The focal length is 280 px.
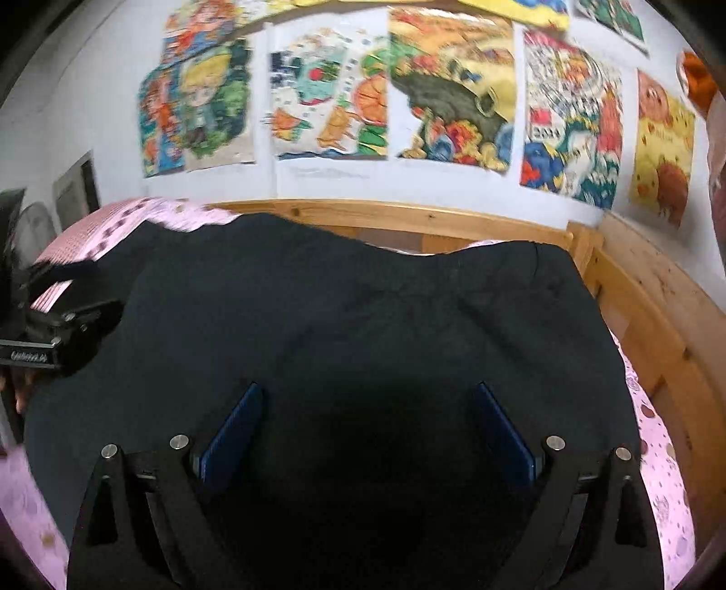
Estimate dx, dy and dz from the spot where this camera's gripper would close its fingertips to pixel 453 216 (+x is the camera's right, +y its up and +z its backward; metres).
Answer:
(0.170, 0.211, -0.372)

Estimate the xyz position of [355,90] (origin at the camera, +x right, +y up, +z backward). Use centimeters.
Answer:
(-1.8, 44.5, -44.7)

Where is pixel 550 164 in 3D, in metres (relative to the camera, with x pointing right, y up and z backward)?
(0.387, 0.299, -0.431)

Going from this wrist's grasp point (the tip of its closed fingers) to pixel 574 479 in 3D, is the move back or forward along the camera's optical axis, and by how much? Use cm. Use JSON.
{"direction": "back", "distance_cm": 8.1}

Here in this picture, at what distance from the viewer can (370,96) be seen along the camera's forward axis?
450mm

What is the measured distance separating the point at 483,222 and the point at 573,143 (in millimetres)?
292

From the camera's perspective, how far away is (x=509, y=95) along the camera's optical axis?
1.234 feet

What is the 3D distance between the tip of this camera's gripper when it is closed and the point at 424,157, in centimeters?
52.2

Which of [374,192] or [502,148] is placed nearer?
[502,148]

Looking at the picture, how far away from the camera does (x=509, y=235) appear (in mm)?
485

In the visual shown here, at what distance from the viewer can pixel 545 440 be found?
66 mm

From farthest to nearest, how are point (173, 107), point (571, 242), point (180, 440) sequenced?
point (173, 107) → point (571, 242) → point (180, 440)

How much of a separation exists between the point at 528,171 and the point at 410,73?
12.21 inches

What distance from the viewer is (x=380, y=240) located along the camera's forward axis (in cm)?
57.7

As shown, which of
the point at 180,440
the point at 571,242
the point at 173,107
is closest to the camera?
the point at 180,440

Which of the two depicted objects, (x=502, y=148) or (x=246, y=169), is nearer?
(x=502, y=148)

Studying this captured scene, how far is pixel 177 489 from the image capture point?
47 mm

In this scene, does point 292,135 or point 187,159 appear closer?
point 292,135

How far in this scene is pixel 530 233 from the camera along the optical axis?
0.472 metres

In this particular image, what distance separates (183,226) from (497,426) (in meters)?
0.462

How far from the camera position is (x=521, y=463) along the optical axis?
2.56 inches

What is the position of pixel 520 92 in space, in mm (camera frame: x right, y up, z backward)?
(308, 425, -364)

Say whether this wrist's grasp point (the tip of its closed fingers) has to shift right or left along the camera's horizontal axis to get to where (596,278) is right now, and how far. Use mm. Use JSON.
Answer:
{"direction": "right", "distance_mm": 459}

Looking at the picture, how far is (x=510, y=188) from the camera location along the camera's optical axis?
492 millimetres

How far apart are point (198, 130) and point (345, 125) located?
1.389ft

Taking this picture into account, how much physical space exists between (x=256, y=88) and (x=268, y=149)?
16.5 cm

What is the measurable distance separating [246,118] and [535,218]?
70.5 cm
